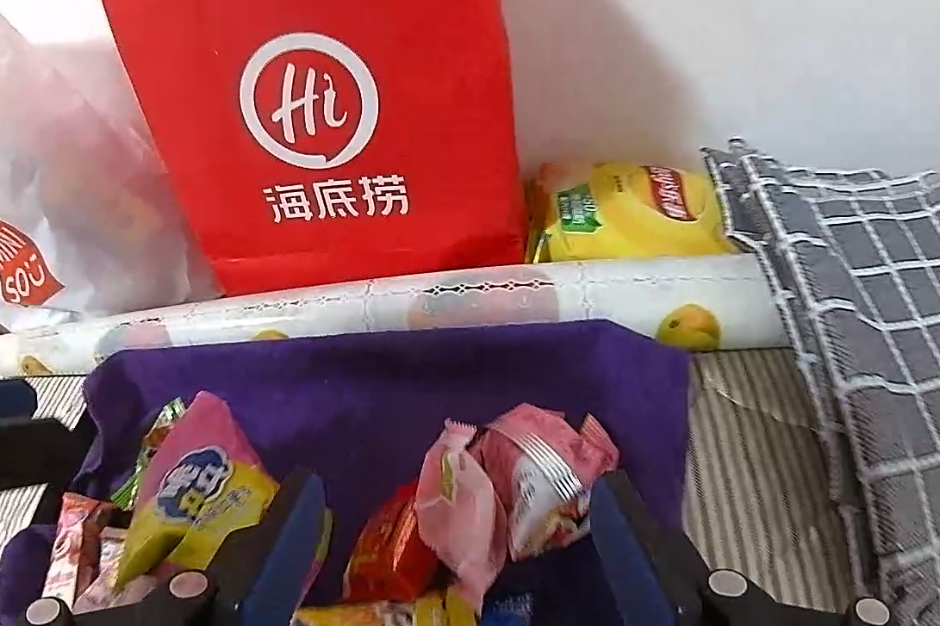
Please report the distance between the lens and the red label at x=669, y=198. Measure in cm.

34.6 cm, roughly.

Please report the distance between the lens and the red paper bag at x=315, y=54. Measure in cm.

24.3 cm, roughly.

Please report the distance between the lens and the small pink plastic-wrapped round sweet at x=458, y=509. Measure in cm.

18.4 cm, roughly.

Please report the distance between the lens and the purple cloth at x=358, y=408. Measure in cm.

29.8 cm, roughly.

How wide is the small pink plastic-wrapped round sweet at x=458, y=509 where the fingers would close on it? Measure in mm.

Approximately 32 mm.

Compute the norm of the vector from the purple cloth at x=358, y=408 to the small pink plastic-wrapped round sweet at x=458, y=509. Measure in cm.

Best guess: 12.9 cm.

